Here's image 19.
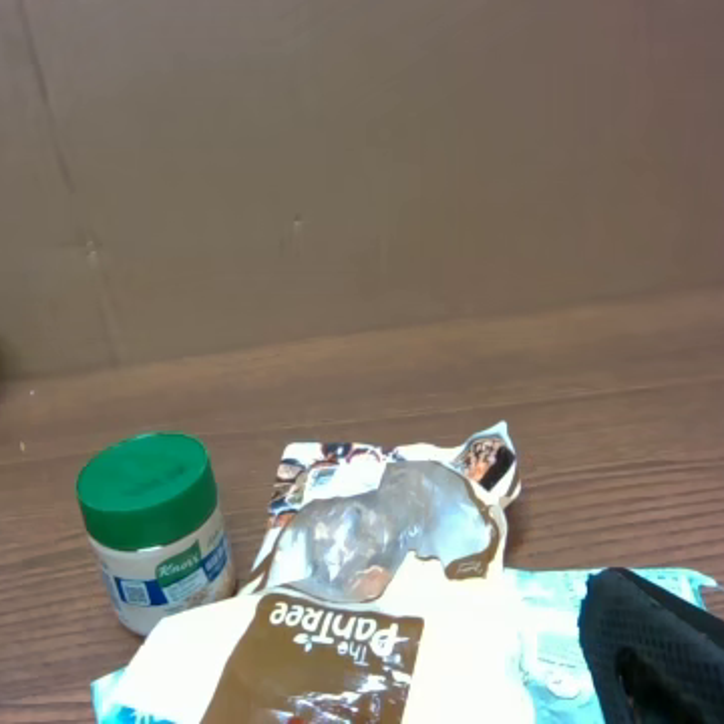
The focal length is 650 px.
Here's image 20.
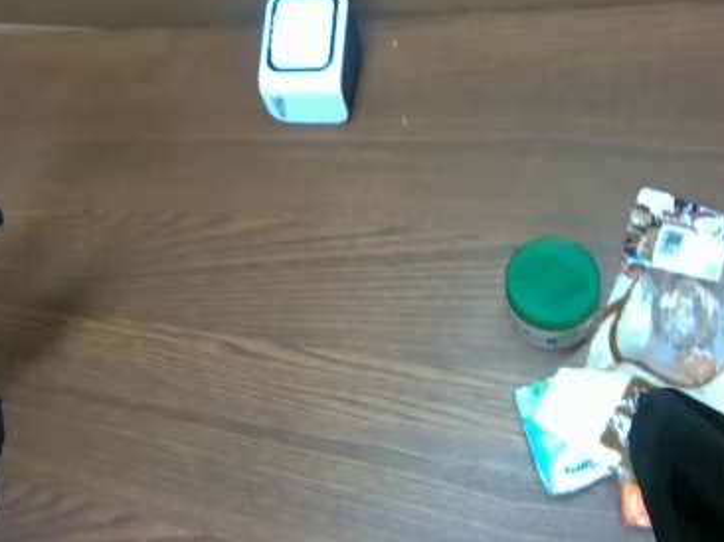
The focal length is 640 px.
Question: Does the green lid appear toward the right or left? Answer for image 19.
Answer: Left.

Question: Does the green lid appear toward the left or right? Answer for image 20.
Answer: Right.

